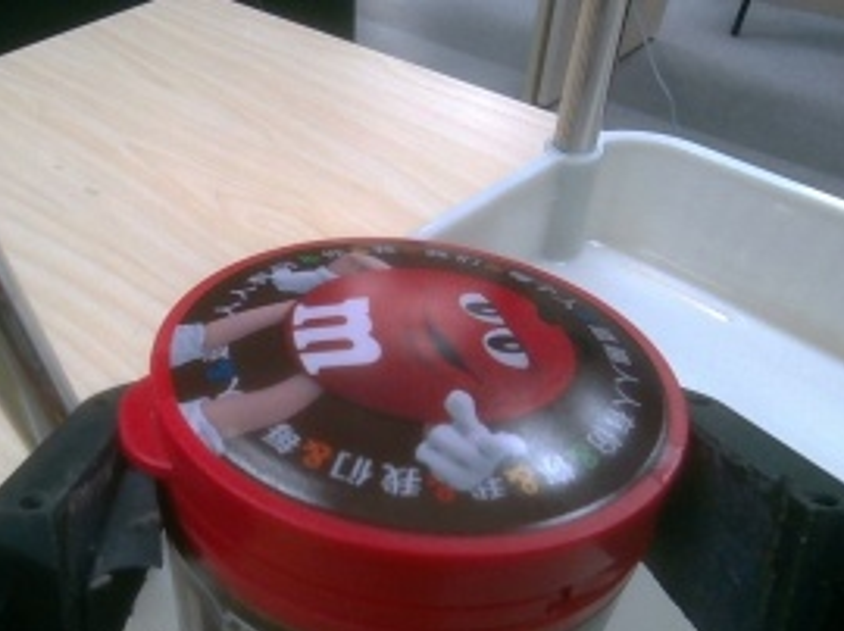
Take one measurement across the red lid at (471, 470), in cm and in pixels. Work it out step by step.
True size ≈ 5.7 cm
Endpoints: (154, 347), (646, 539)
Size in pixels = sqrt((646 - 154)^2 + (539 - 347)^2) = 528 px
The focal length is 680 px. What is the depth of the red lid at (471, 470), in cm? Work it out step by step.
Depth = focal length * true size / size in pixels = 680 * 5.7 / 528 = 7.3 cm
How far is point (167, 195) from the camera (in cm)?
32.3
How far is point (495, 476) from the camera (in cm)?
6.5
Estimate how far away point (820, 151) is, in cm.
140.4
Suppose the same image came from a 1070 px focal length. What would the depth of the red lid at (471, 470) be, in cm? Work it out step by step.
Depth = focal length * true size / size in pixels = 1070 * 5.7 / 528 = 11.6 cm
